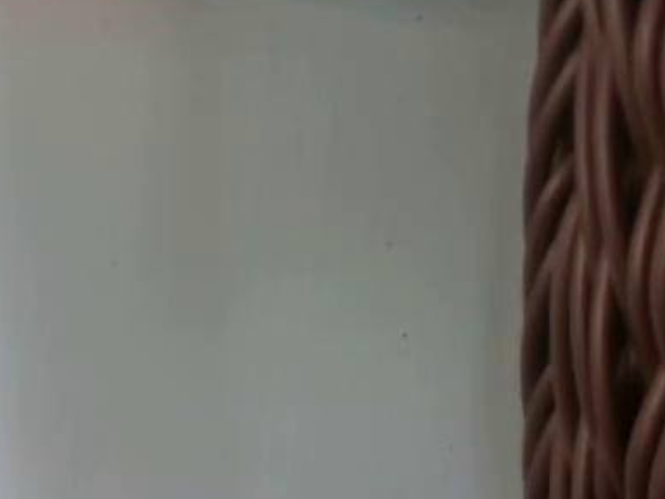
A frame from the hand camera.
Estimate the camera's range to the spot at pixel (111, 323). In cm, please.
It's about 21.2 centimetres away.
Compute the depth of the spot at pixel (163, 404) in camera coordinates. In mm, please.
Around 220 millimetres.
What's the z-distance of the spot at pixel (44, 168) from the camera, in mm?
The camera is 201 millimetres from the spot at pixel (44, 168).
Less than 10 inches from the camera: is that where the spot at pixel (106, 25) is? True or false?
True.
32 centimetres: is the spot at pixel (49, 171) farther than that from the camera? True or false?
False.
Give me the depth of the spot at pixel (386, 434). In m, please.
Somewhere near 0.244 metres.
